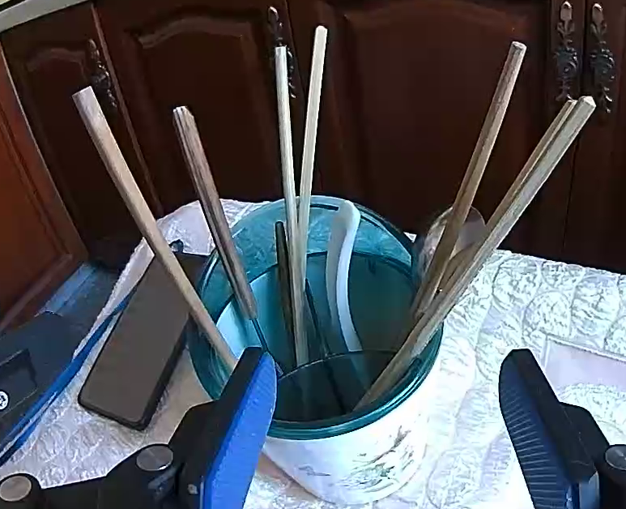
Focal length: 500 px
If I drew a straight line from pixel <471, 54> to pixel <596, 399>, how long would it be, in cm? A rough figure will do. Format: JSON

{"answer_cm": 46}

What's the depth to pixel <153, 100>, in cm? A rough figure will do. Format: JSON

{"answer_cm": 84}

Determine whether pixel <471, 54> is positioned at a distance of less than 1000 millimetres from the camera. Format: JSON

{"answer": true}

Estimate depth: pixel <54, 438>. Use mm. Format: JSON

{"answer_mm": 335}

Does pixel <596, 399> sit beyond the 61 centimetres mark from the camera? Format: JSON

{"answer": false}

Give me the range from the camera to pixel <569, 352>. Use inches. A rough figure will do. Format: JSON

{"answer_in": 11}

